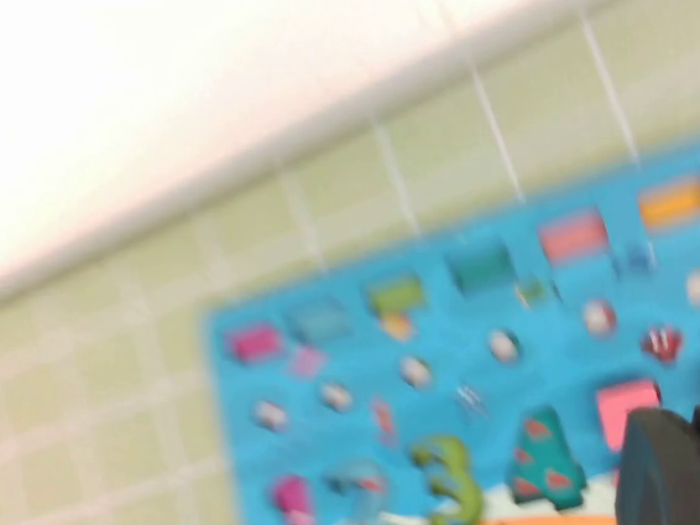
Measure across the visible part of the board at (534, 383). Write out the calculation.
True size ≈ 12.5 cm
Endpoints: (478, 220), (579, 509)
Apparent size = √((579 - 478)² + (509 - 220)²) = 306 px
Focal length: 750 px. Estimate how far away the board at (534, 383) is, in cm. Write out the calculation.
Depth = focal length × true size / apparent size = 750 × 12.5 / 306 = 30.6 cm
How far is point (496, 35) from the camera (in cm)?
33.4
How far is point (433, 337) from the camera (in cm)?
32.7
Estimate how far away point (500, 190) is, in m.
0.328
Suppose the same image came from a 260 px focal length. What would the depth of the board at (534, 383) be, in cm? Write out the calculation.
Depth = focal length × true size / apparent size = 260 × 12.5 / 306 = 10.6 cm
